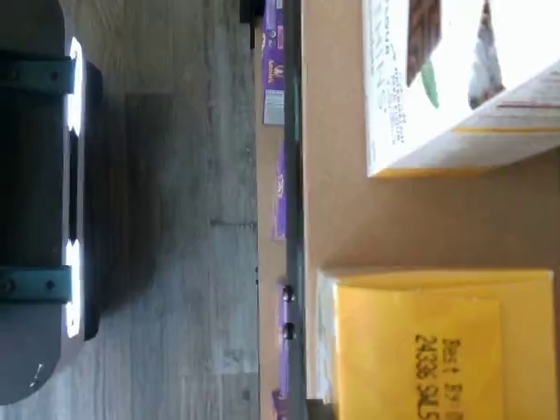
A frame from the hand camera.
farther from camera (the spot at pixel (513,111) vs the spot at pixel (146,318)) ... spot at pixel (146,318)
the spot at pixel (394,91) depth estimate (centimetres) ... 19.6
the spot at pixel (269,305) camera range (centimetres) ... 88.9
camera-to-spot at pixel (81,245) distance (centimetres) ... 68.8
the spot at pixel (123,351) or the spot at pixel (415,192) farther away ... spot at pixel (123,351)
